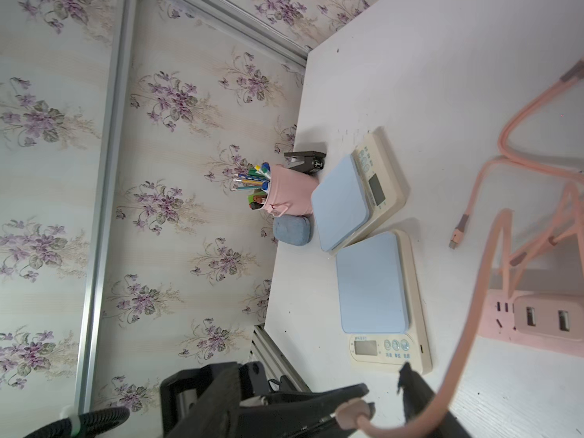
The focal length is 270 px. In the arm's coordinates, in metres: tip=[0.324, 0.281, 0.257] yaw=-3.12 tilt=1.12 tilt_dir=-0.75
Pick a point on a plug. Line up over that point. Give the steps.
Plug: pixel (553, 315)
Spot straight below the gripper: (537, 338)
Gap right in the picture: about 0.014 m
Gap up in the picture: about 0.018 m
Picture right, in the arm's axes = (cos(yaw), sin(yaw)) = (cos(-3.12), sin(-3.12)) = (-1.000, -0.022)
Picture up, in the arm's axes = (-sin(yaw), cos(yaw)) = (0.022, -1.000)
Move = gap right * picture right + gap up * picture up = 0.014 * (-1.000, -0.022) + 0.018 * (0.022, -1.000) = (-0.014, -0.018) m
Target = tip + move = (0.324, 0.281) + (-0.014, -0.018) = (0.310, 0.263) m
Length of the move = sqrt((-0.014)^2 + (-0.018)^2) = 0.023 m
Already lined up (within 0.02 m)? 0.023 >= 0.02, so no
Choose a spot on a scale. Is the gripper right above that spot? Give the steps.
Scale: pixel (377, 282)
Spot straight below the gripper: (537, 338)
Gap right in the picture: about -0.175 m
Gap up in the picture: about 0.047 m
Picture right, in the arm's axes = (cos(yaw), sin(yaw)) = (cos(-3.12), sin(-3.12)) = (-1.000, -0.022)
Picture up, in the arm's axes = (-sin(yaw), cos(yaw)) = (0.022, -1.000)
Move = gap right * picture right + gap up * picture up = -0.175 * (-1.000, -0.022) + 0.047 * (0.022, -1.000) = (0.176, -0.043) m
Target = tip + move = (0.324, 0.281) + (0.176, -0.043) = (0.500, 0.238) m
Length of the move = sqrt(0.176^2 + (-0.043)^2) = 0.181 m
Lined up (within 0.02 m)? 0.181 >= 0.02, so no
